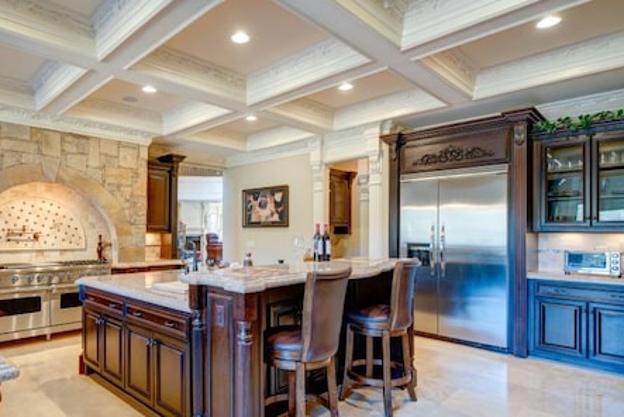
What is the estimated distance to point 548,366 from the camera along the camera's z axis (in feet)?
14.1

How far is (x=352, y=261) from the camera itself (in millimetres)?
3656

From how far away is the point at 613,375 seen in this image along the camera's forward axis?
4.14m

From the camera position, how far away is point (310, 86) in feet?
13.2

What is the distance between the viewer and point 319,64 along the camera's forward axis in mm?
3851

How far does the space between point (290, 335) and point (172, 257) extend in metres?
4.53

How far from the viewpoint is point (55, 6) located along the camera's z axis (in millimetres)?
2841

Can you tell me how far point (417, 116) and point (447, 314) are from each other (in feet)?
8.08

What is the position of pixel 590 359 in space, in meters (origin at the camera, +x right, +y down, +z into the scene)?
(2.66, 1.48, 4.27)

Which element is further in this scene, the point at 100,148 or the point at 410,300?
the point at 100,148

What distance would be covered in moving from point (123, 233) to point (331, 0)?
429 cm

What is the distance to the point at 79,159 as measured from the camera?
16.5 feet

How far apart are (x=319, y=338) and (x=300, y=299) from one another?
53 centimetres

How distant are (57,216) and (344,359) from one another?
4341 mm

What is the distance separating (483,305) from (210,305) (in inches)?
143

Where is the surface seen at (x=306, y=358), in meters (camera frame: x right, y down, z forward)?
(-0.04, 0.84, 2.25)

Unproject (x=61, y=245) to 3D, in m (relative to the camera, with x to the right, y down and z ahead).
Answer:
(-3.49, 0.52, 5.17)

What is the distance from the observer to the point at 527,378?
3930 millimetres

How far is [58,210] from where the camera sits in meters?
5.17

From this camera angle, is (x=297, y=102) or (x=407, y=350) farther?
(x=297, y=102)

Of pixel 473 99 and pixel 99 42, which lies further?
pixel 473 99

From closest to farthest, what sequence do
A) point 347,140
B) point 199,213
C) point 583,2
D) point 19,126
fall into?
point 583,2 < point 19,126 < point 347,140 < point 199,213

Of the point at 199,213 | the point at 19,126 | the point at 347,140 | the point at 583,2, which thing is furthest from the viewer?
the point at 199,213
